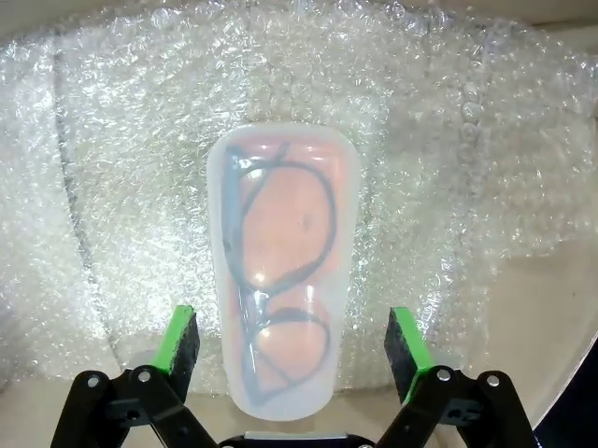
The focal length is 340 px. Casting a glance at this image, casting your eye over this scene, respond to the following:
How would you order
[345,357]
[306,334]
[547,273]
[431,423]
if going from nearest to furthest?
[431,423] → [547,273] → [306,334] → [345,357]

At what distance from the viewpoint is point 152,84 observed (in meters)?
0.131

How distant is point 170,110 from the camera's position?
13.8cm

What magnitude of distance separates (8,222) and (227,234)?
0.144m

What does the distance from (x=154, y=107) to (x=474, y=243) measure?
0.167 m

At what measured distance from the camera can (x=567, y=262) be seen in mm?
102

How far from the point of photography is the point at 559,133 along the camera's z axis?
0.314 ft

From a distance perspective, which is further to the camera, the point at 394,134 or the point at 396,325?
the point at 394,134

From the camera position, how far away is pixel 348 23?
0.124 meters

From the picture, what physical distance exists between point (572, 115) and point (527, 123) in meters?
0.023

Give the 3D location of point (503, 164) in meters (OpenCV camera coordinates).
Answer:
(0.091, -0.029, 0.130)

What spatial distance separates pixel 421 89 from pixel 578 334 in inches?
4.92

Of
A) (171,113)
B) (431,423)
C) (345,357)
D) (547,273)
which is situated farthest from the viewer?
(345,357)

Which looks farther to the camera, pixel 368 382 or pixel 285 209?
pixel 368 382

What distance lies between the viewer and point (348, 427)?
197 mm

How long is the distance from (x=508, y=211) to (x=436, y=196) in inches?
1.50

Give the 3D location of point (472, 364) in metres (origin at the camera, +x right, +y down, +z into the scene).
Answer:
(0.095, 0.074, 0.160)

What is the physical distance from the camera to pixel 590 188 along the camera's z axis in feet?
0.286

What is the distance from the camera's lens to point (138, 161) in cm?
14.6

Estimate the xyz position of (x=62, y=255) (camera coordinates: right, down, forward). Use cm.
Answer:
(-13.7, 1.4, 16.1)

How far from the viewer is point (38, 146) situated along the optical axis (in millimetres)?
134

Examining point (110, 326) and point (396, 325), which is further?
point (110, 326)

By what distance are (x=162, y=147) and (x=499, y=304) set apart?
17.7 centimetres
